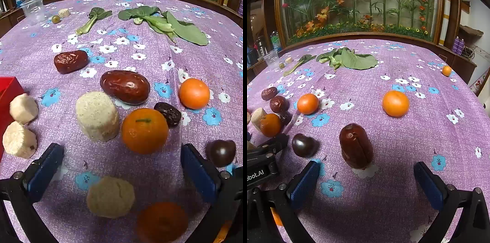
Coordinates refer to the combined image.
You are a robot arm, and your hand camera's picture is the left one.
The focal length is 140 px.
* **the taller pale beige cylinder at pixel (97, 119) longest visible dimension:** 0.042 meters
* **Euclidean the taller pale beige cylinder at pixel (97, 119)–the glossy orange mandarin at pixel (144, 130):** 0.033 meters
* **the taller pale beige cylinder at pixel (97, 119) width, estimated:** 0.030 meters
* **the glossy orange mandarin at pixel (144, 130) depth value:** 0.093 meters
